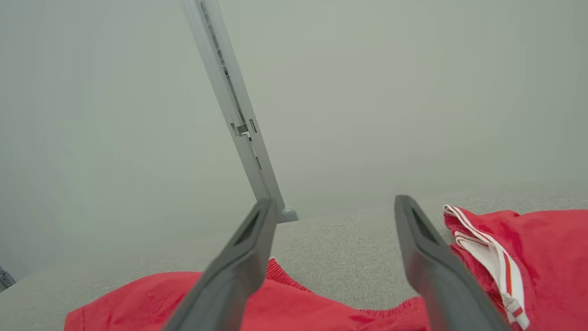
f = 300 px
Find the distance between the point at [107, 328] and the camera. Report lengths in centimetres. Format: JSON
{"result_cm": 31.3}

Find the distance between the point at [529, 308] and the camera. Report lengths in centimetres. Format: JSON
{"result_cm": 18.4}

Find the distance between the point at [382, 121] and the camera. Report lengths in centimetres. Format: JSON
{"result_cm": 71.6}

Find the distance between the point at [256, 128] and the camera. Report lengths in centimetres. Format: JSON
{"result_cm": 77.9}

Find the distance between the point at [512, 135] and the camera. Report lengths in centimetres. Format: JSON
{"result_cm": 67.3}

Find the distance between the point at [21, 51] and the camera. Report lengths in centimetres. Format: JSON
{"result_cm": 81.3}

